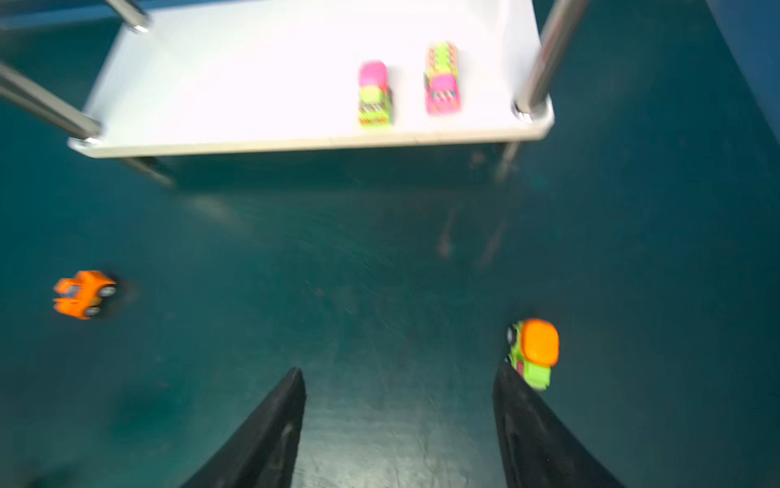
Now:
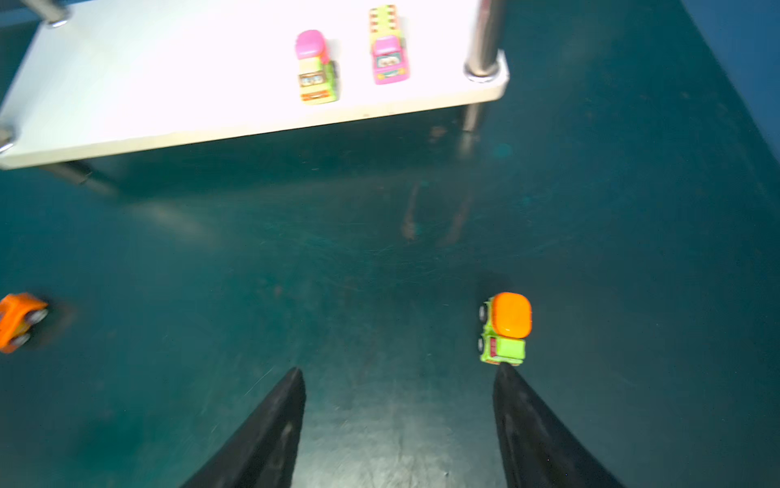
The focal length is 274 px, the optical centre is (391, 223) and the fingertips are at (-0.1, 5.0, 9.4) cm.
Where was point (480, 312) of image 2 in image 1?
[508, 335]
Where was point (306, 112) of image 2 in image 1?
[362, 134]
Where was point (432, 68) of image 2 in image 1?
[484, 104]
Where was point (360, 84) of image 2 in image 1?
[415, 113]
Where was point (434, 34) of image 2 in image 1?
[486, 71]
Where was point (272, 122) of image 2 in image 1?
[330, 139]
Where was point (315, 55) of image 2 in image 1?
[376, 85]
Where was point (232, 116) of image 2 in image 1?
[295, 132]
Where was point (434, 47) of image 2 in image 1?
[486, 84]
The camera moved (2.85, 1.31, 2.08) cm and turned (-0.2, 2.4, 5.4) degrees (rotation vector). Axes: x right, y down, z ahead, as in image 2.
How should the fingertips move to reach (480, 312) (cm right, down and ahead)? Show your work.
Same point in image 1: (508, 335)
Lens distortion: small
Corrected for the turn = (508, 335) rotated by (0.2, -2.4, -5.4) degrees = (504, 321)
Shift in x = 504 − 480 = 24 px
Pixels from centre = 504 − 391 = 113 px
Depth = (focal length × move right − pixels from centre × move ahead) / shift = (274 × 2.85 − 113 × 2.08) / 24 = (780.9 − 235.04) / 24 = 545.86 / 24 = 22.7 cm
Right of the camera ≈ 7.4 cm
Down from the camera ≈ 6.9 cm
Offset = (right, down, depth) − fingertips = (7.4, 6.9, 22.7) − (-0.1, 5.0, 9.4) = (7.5, 1.9, 13.3) cm
Would closing now pinch that exact spot? no
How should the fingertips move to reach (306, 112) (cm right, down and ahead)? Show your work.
Same point in image 1: (362, 134)
Lens distortion: small
Corrected for the turn = (362, 134) rotated by (0.2, -2.4, -5.4) degrees = (342, 136)
Shift in x = 342 − 306 = 36 px
Pixels from centre = 342 − 391 = -49 px
Depth = (focal length × move right − pixels from centre × move ahead) / shift = (274 × 2.85 − (-49) × 2.08) / 36 = (780.9 − (-101.92)) / 36 = 882.82 / 36 = 24.5 cm
Right of the camera ≈ -7.6 cm
Down from the camera ≈ -9.3 cm
Offset = (right, down, depth) − fingertips = (-7.6, -9.3, 24.5) − (-0.1, 5.0, 9.4) = (-7.5, -14.3, 15.1) cm
Would closing now pinch that exact spot? no
